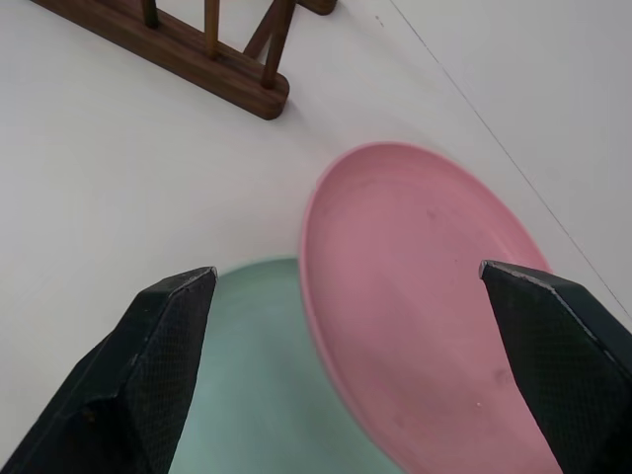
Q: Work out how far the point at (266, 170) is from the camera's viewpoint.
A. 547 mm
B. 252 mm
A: B. 252 mm
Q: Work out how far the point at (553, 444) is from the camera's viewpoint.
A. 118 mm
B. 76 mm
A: B. 76 mm
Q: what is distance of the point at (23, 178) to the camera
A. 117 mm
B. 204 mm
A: B. 204 mm
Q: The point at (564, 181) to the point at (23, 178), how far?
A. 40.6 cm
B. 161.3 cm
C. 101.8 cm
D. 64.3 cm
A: A. 40.6 cm
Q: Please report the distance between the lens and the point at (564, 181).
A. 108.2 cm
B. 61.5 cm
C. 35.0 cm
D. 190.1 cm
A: C. 35.0 cm
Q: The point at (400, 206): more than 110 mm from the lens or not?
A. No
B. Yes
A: B. Yes
